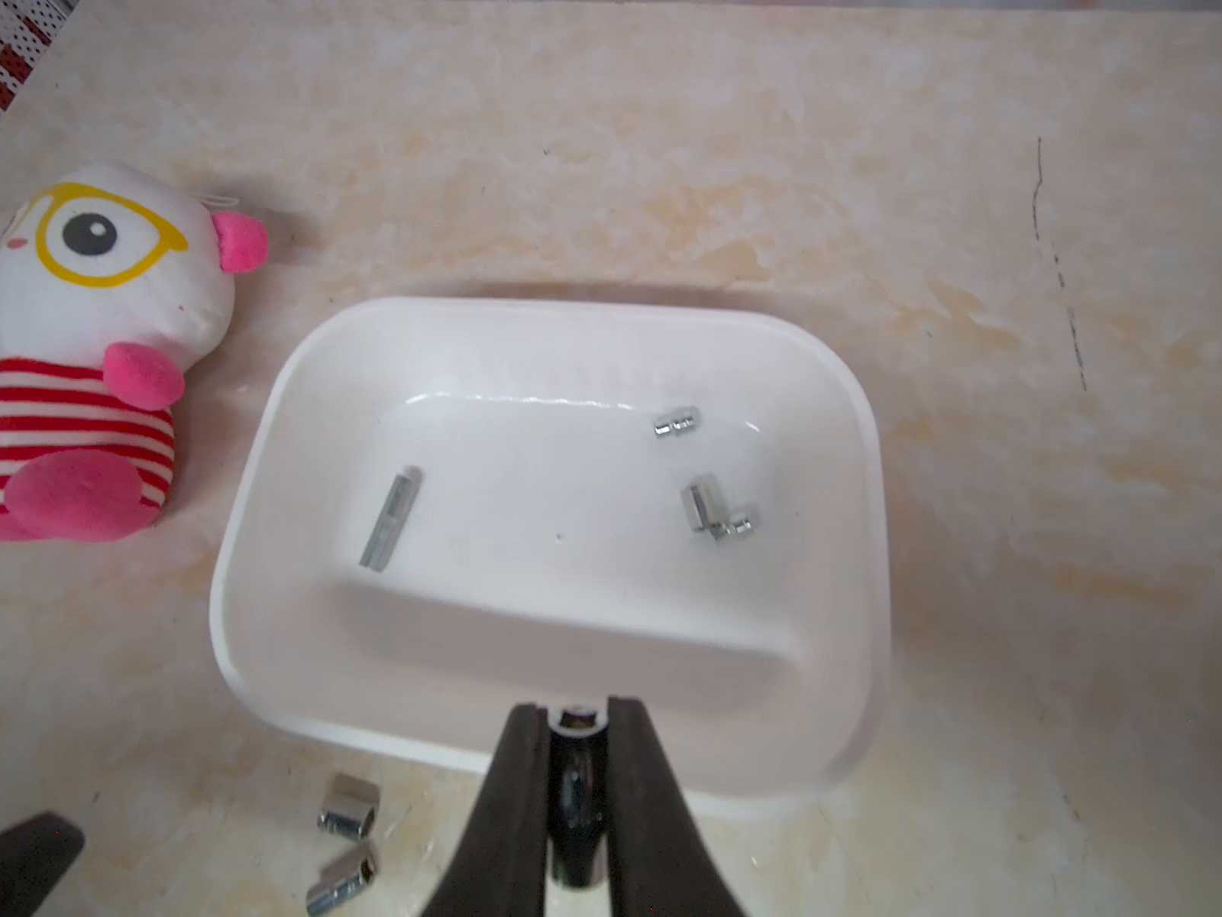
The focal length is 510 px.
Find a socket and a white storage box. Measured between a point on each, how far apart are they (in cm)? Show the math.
Socket: at (573, 802), depth ≈ 7.7 cm
White storage box: at (549, 314), depth ≈ 22.4 cm
Gap in the image plane ≈ 10.5 cm
Depth gap = 22.4 - 7.7 = 14.7 cm
Total distance = √(gap in the image plane² + depth gap²) = √(10.5² + 14.7²) = 18.1 cm
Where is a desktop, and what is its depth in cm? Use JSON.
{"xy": [1026, 555], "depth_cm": 22.9}
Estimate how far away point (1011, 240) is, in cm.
27.6
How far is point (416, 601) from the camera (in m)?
0.26
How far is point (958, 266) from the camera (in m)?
0.28
